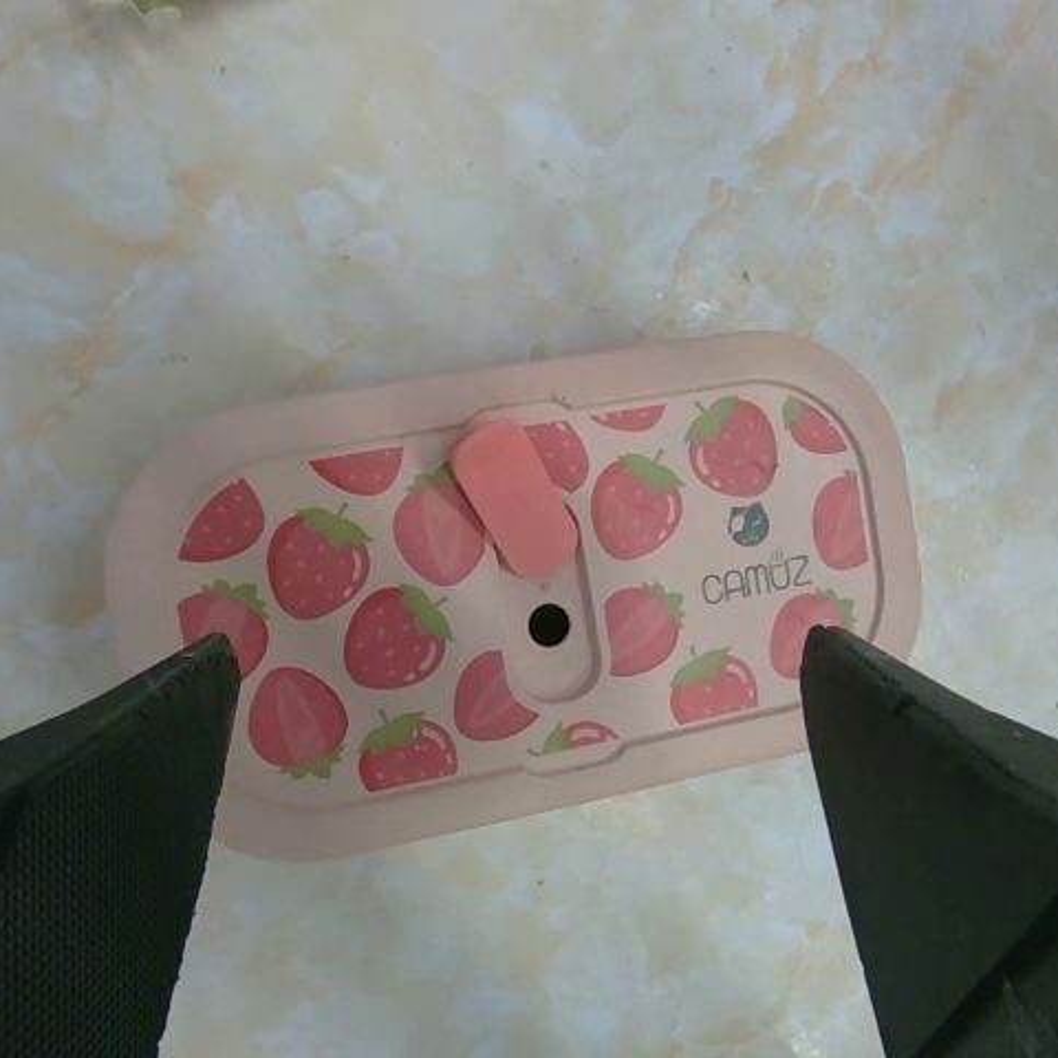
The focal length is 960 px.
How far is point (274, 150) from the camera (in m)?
0.25
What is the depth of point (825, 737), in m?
0.14
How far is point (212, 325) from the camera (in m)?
0.25
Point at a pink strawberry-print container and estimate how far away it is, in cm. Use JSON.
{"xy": [472, 695], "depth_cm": 21.6}
